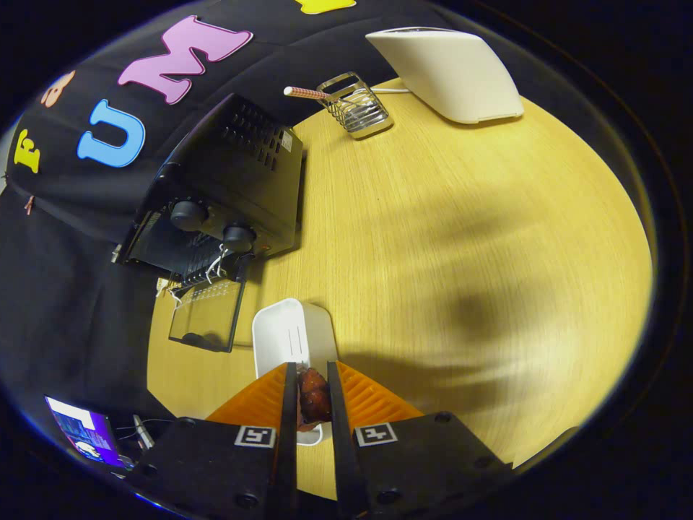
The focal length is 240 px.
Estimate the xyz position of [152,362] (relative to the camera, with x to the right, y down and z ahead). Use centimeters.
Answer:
(-67.4, 42.1, 55.2)

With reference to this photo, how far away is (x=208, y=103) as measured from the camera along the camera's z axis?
1.445 ft

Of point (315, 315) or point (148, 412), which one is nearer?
point (315, 315)

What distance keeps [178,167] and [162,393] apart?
748 millimetres

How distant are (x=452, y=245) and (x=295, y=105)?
0.61 meters

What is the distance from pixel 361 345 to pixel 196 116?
77.9cm

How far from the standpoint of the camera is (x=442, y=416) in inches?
2.68

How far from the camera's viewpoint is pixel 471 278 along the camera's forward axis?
0.18 m

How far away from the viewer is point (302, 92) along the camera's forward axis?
0.22m

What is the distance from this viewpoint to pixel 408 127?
0.940 ft

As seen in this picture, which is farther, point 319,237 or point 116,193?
point 116,193

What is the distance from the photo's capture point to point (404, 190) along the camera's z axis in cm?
25.3

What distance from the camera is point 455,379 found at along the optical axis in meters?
0.15

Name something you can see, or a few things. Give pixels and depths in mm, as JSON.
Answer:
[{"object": "smooth white plastic tray", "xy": [291, 336], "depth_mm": 233}, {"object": "food", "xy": [314, 396], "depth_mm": 101}, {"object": "toaster oven", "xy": [222, 195], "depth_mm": 203}]

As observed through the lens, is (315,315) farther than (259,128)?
No

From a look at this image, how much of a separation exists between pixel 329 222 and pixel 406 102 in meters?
0.29

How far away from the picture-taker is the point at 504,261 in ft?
0.55

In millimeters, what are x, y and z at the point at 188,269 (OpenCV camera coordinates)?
(-337, 21, 429)
